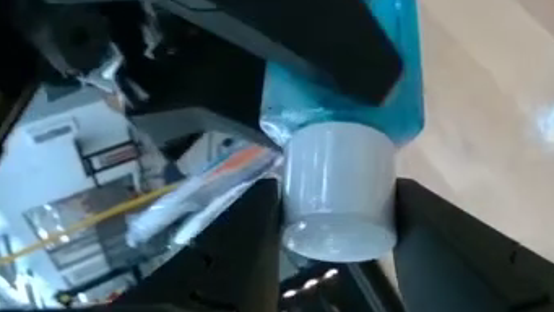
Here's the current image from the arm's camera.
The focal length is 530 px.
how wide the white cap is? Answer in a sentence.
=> From the image, the width of the white cap is estimated at 2.0 cm.
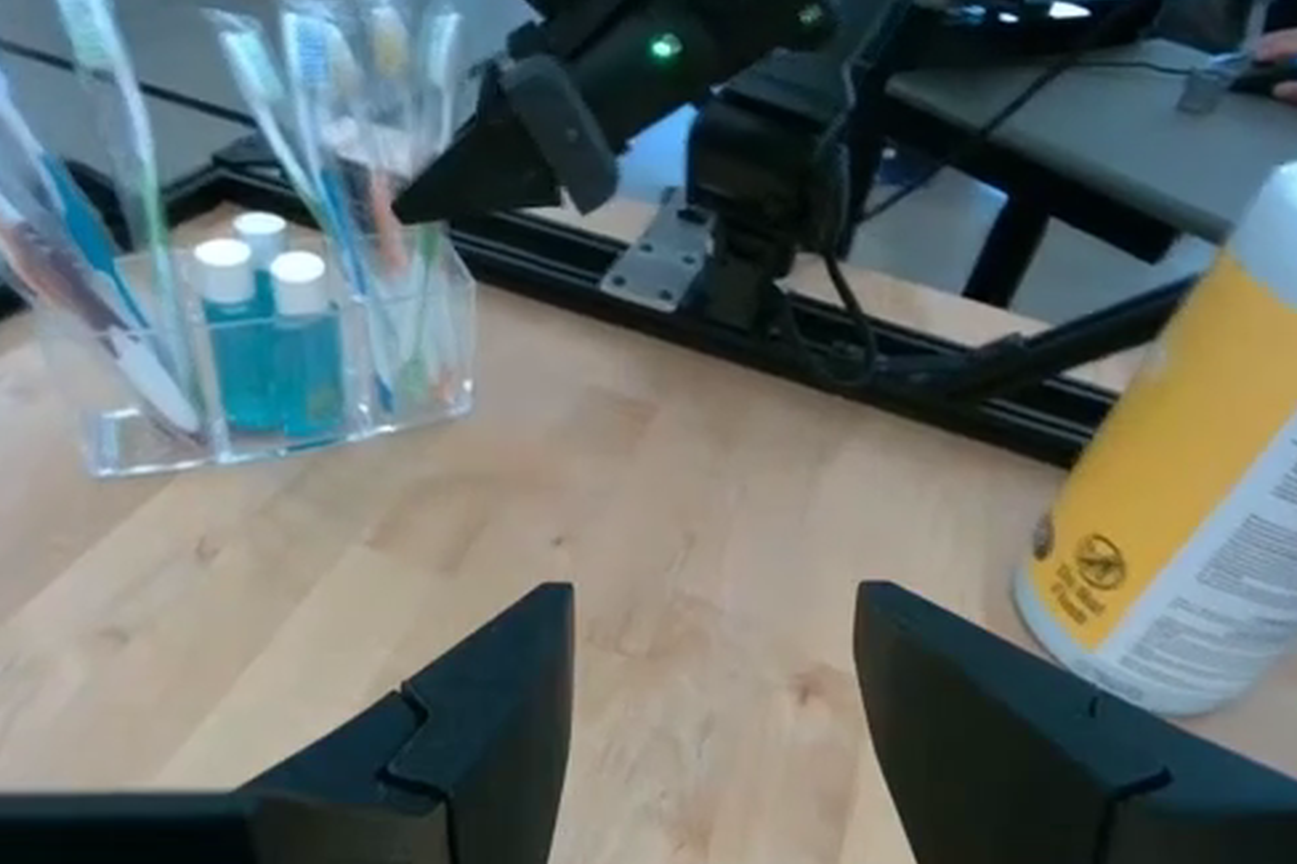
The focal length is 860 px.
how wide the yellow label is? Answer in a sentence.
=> From the image, the width of the yellow label is estimated at 5.7 cm.
